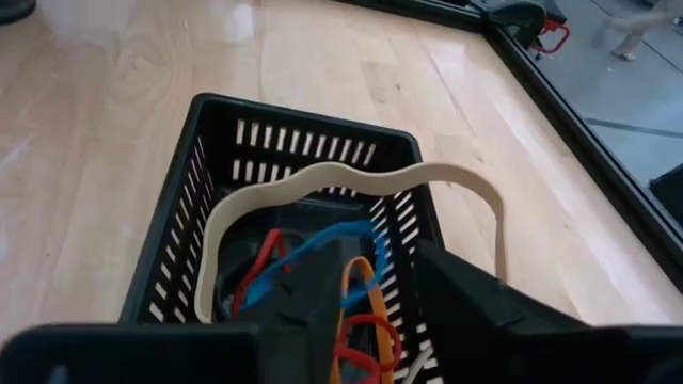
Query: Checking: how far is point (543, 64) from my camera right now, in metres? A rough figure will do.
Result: 2.76 metres
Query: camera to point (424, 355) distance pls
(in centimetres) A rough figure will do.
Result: 13 centimetres
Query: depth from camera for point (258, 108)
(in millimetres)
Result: 166 millimetres
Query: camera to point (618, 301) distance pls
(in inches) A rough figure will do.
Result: 9 inches
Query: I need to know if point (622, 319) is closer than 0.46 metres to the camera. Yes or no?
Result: yes
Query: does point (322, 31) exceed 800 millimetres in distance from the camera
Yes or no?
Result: no
